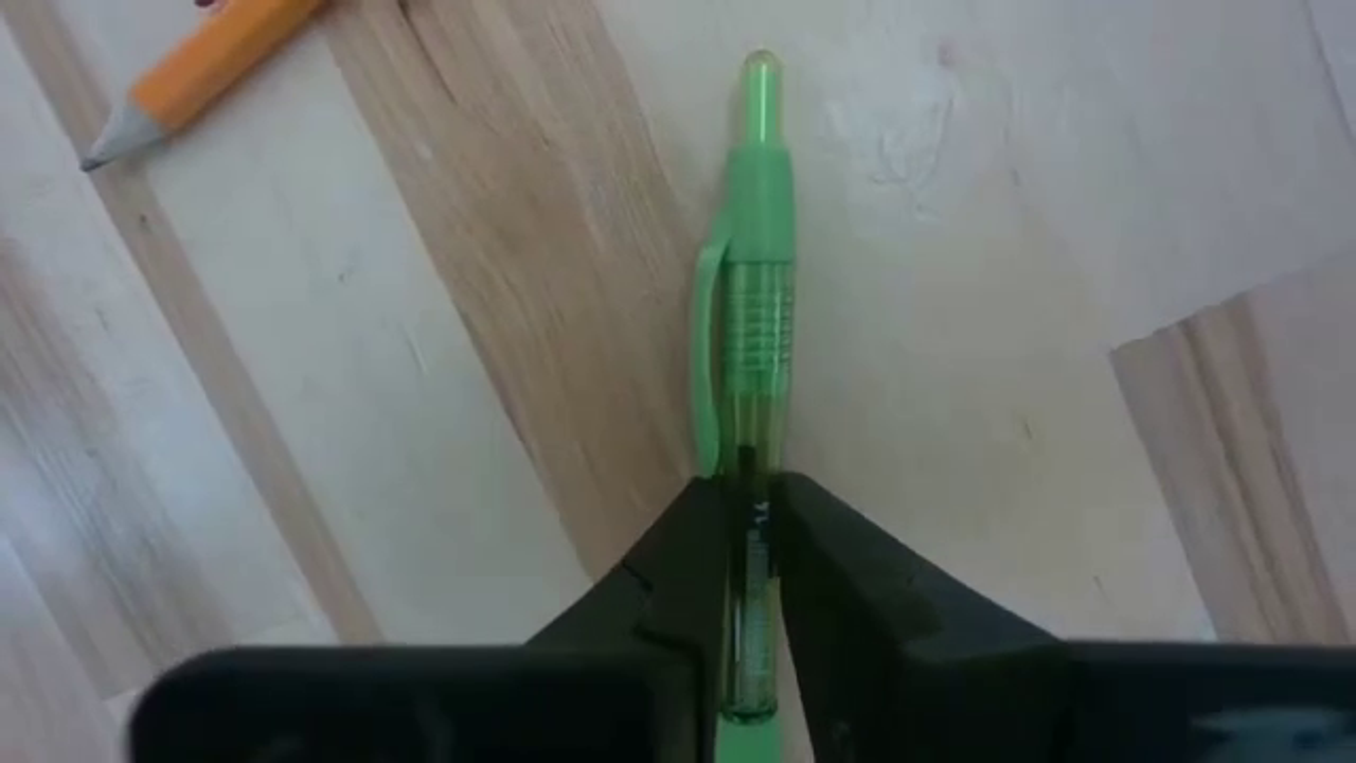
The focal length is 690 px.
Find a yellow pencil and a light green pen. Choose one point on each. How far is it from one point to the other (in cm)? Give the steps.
Yellow pencil: at (204, 64), depth ≈ 9.5 cm
Light green pen: at (746, 263), depth ≈ 9.7 cm
Gap in the image plane ≈ 8.1 cm
Depth gap = 9.7 - 9.5 = 0.2 cm
Total distance = √(gap in the image plane² + depth gap²) = √(8.1² + 0.2²) = 8.1 cm
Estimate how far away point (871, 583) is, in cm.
7.0
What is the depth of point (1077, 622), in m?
0.108
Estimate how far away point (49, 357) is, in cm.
10.4
